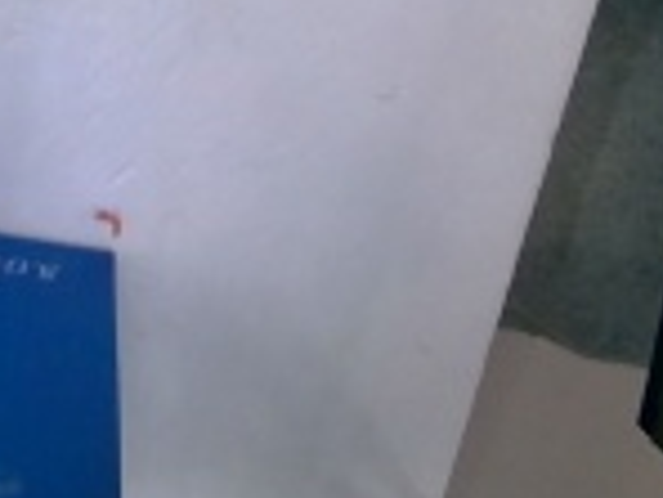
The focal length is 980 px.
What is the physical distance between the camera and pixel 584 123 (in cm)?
43.2

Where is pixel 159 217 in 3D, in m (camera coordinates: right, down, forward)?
(-0.059, -0.011, 0.331)

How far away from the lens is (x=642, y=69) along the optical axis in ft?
1.41

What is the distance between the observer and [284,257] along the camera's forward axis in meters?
0.35

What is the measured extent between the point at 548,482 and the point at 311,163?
3.082ft

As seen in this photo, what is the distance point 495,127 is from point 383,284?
6.6cm

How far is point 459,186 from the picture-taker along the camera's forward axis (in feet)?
1.16

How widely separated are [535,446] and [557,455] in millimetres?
29

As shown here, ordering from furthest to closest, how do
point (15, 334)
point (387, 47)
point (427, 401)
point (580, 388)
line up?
point (580, 388), point (427, 401), point (387, 47), point (15, 334)

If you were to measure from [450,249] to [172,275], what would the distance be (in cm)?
9.8

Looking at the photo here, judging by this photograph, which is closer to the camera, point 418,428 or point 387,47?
point 387,47

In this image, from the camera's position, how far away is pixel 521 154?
0.35 metres

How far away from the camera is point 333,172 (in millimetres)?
340

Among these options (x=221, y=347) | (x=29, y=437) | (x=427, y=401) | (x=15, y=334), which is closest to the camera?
(x=29, y=437)

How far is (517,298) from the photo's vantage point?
0.46m

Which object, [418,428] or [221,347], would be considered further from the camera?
[418,428]

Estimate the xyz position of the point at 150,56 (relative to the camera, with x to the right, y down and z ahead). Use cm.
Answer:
(-5.9, -6.3, 31.1)

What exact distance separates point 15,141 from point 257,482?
0.16 meters

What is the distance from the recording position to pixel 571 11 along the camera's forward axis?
340 millimetres

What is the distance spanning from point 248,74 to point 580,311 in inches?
8.25

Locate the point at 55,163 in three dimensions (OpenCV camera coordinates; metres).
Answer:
(-0.092, -0.029, 0.316)

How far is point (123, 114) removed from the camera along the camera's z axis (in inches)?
12.42

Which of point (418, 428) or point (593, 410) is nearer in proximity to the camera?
point (418, 428)
